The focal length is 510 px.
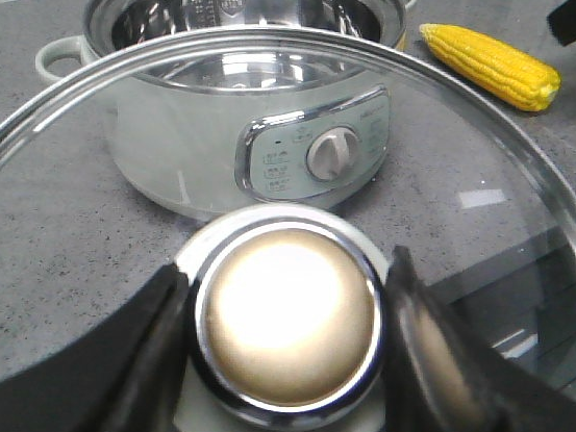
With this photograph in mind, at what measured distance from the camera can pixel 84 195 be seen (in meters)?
0.436

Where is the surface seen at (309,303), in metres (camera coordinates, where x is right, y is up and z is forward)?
(0.005, -0.019, 0.110)

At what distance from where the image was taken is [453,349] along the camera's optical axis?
0.085m

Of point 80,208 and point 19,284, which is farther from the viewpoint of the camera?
point 80,208

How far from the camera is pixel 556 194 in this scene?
0.624 ft

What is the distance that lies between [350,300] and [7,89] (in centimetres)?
56.5

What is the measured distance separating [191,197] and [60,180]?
0.153 metres

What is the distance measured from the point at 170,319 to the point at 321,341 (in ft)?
0.101

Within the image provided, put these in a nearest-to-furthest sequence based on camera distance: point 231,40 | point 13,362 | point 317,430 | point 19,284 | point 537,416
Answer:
1. point 537,416
2. point 317,430
3. point 231,40
4. point 13,362
5. point 19,284

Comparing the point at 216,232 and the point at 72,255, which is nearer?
the point at 216,232

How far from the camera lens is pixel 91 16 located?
37.4cm

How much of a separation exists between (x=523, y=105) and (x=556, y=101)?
0.060 m

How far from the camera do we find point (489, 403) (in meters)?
0.072

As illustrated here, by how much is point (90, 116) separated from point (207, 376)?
0.469 meters

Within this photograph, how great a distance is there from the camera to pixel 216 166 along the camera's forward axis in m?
0.341

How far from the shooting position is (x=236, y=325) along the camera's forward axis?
0.108m

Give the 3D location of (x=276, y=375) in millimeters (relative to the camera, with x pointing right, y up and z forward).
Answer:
(-2, -32, 104)

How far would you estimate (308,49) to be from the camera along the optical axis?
0.709 ft

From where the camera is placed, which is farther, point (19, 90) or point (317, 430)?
point (19, 90)

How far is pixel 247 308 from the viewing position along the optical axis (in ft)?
0.359

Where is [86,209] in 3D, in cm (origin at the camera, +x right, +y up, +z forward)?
(-16.5, 0.5, 42.4)

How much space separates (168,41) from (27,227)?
0.270 m

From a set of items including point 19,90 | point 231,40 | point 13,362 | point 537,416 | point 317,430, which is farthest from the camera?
point 19,90
